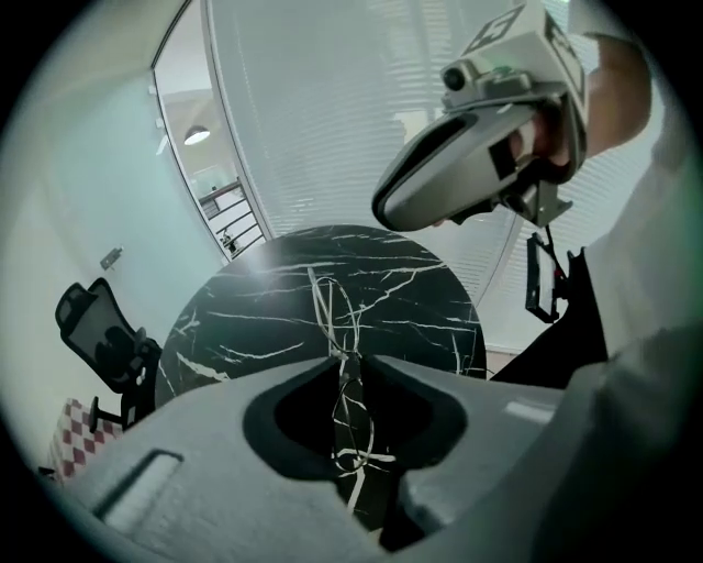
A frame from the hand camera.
Distance, pixel [282, 244] to pixel [433, 208]?
Options: 60 cm | 91 cm
60 cm

Estimate the camera's range to pixel [252, 165].
Options: 102 cm | 63 cm | 39 cm
63 cm

Which one's further back, pixel [245, 365] or pixel [250, 216]?
Options: pixel [245, 365] | pixel [250, 216]
pixel [250, 216]

How far off is pixel [356, 206] from whoever took this picture?
Options: 112 cm | 388 cm | 60 cm | 208 cm
60 cm

distance from camera to pixel [433, 208]?
Options: 7 cm | 4 cm
7 cm

From where the camera stands, is pixel [223, 340] or pixel [282, 244] closer?
Options: pixel [223, 340] | pixel [282, 244]
pixel [223, 340]

